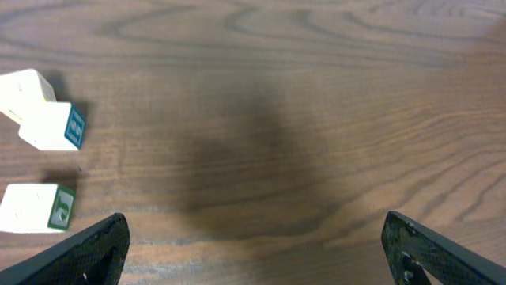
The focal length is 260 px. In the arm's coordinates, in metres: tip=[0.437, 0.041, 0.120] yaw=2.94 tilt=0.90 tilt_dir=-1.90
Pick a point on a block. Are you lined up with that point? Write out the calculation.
Block: pixel (37, 204)
Spot straight below the gripper: (226, 253)
Error right in the picture: about -0.133 m
Error up in the picture: about 0.027 m
Picture right, in the arm's axes = (cos(yaw), sin(yaw)) = (cos(2.94), sin(2.94)) = (-0.980, 0.200)
Picture up, in the arm's axes = (-sin(yaw), cos(yaw)) = (-0.200, -0.980)
Move = error right * picture right + error up * picture up = -0.133 * (-0.980, 0.200) + 0.027 * (-0.200, -0.980) = (0.125, -0.053) m
Target = tip + move = (0.437, 0.041) + (0.125, -0.053) = (0.562, -0.012) m
Distance to move = sqrt(0.125^2 + (-0.053)^2) = 0.136 m
Lined up (within 0.02 m)? 0.136 >= 0.02, so no
